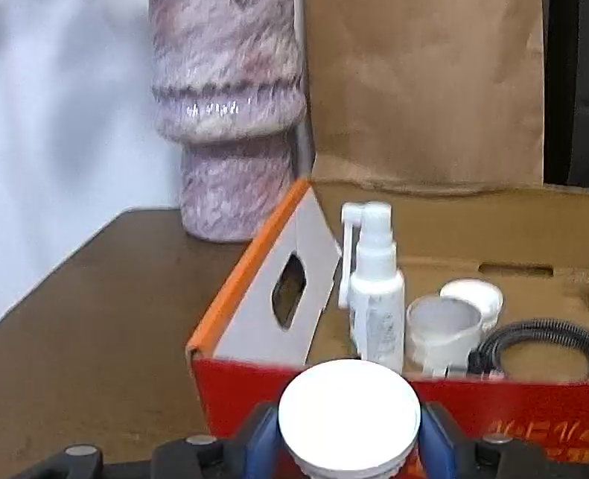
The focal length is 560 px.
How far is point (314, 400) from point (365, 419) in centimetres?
1.6

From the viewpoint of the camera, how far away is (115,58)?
570 millimetres

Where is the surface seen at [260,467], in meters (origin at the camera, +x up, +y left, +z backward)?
(-0.050, 0.008, -0.115)

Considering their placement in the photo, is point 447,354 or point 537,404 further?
point 447,354

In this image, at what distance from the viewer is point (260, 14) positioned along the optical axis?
41.6 cm

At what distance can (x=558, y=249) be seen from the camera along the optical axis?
39.2cm

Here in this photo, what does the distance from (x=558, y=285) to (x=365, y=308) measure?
0.627 feet

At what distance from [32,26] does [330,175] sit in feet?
1.328

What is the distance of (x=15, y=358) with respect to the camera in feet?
1.140

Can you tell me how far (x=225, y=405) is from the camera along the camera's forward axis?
8.64 inches

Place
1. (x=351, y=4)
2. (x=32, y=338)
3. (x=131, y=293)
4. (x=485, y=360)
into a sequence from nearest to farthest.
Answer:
(x=485, y=360) → (x=32, y=338) → (x=131, y=293) → (x=351, y=4)

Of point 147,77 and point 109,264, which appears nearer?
point 109,264

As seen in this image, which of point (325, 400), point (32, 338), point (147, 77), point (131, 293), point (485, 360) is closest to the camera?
point (325, 400)

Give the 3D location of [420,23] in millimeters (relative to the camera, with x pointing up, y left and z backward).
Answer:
(182, -101, -433)

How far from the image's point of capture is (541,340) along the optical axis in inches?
12.43

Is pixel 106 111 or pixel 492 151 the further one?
pixel 106 111

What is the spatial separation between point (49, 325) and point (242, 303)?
0.203m

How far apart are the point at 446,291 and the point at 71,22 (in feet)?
1.643

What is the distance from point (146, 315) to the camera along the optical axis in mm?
391

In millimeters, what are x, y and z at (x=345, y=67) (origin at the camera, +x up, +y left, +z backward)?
(151, -43, -470)

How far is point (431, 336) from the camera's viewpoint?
0.972 feet

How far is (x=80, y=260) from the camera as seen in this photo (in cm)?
48.6
